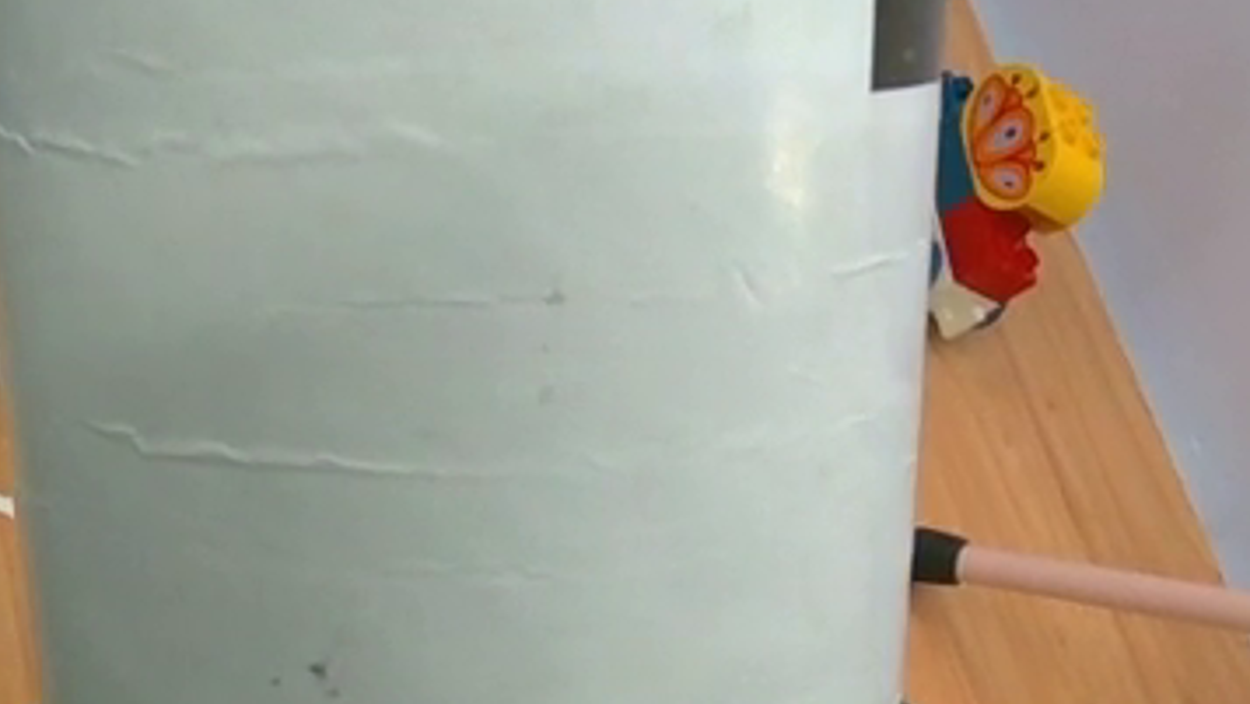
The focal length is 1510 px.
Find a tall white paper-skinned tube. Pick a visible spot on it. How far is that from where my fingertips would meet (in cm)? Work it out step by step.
Where the fingertips would meet: at (499, 699), depth ≈ 14.9 cm
Tall white paper-skinned tube: at (456, 155), depth ≈ 6.9 cm
Forward = object depth - fingertip depth = 6.9 - 14.9 = -8.0 cm
Right of the fingertips ≈ 0.1 cm
Down from the fingertips ≈ -3.5 cm
Distance = √(forward² + right² + down²) = √((-8.0)² + 0.1² + (-3.5)²) = 8.7 cm
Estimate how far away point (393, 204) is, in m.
0.070
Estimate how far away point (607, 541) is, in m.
0.076
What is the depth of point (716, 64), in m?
0.071
